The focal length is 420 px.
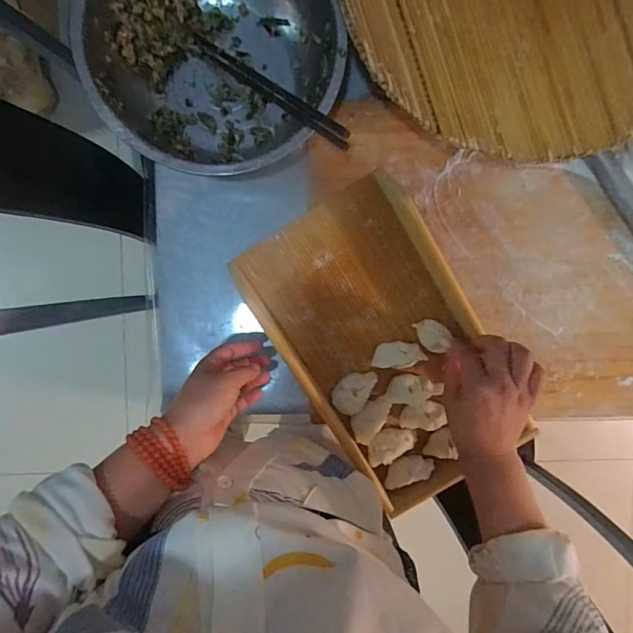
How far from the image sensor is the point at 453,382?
436 mm

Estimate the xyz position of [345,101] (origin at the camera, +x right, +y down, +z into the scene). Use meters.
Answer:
(0.034, -0.256, 0.504)

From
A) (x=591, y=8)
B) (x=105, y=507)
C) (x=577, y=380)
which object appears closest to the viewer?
(x=105, y=507)

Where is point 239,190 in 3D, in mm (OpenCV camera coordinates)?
(-93, -152, 511)

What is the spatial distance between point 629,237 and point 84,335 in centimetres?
213.1

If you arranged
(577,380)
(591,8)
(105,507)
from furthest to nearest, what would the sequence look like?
1. (577,380)
2. (591,8)
3. (105,507)

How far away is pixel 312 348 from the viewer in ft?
1.63

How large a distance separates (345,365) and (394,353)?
60 mm

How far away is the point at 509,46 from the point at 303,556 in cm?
48.6

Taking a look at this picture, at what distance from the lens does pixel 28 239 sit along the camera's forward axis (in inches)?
19.08

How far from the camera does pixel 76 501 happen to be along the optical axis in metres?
0.29

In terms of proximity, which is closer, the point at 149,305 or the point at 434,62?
the point at 434,62

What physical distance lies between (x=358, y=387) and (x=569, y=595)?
9.95 inches

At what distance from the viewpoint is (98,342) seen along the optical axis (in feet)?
6.77

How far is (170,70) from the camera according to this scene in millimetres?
488

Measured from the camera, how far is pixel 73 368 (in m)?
2.00

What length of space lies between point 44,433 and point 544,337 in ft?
6.94

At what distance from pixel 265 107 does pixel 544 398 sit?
1.624 ft

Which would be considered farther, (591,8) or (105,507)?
(591,8)

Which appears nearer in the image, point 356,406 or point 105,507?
point 105,507

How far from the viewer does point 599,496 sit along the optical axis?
1.40 meters

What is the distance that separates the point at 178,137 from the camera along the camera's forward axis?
1.595 ft

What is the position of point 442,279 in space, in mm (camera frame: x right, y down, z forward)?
(134, -39, 450)
